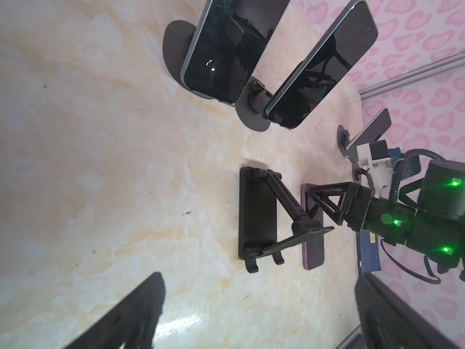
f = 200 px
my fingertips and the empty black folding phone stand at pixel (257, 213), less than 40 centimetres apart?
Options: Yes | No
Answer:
Yes
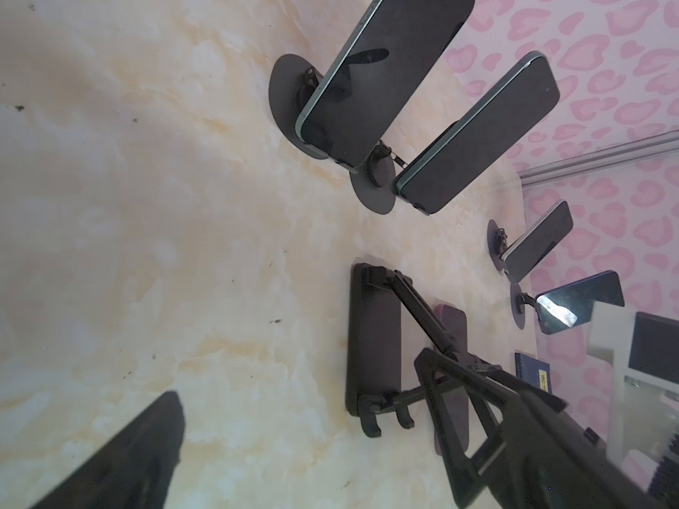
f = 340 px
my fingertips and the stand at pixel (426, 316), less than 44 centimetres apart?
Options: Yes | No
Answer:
Yes
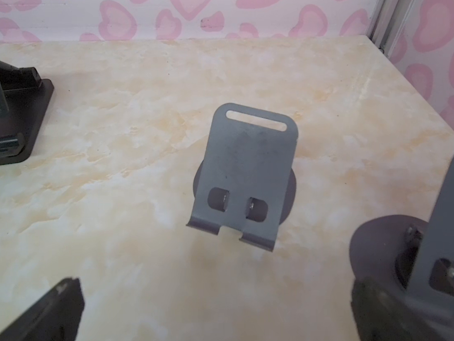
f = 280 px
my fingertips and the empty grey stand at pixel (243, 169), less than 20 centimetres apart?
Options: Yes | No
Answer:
Yes
